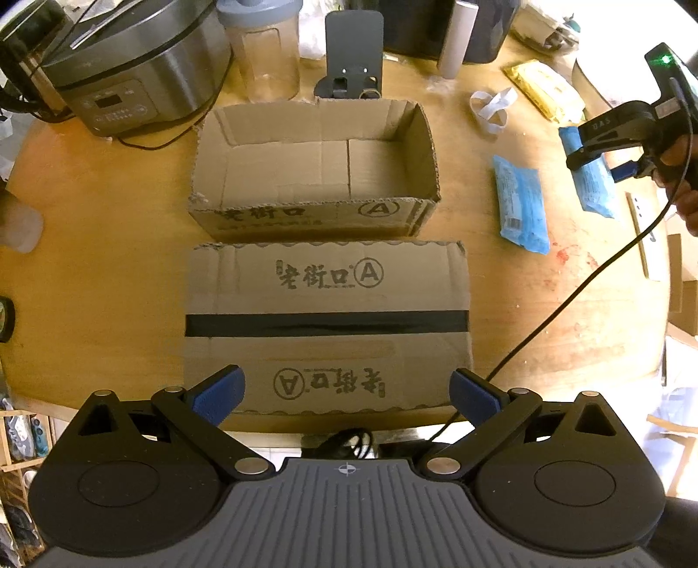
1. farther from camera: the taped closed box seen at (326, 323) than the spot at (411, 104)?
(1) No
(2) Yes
(1) No
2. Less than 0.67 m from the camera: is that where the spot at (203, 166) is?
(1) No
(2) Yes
(2) Yes
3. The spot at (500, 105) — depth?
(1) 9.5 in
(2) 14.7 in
(2) 14.7 in
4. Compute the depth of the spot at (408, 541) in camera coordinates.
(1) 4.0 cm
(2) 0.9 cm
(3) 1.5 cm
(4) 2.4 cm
(1) 4.0 cm
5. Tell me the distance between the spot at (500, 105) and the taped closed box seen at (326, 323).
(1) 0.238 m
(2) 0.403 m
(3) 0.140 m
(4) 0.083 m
(2) 0.403 m
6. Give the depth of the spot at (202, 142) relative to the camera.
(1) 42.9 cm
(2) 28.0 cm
(2) 28.0 cm
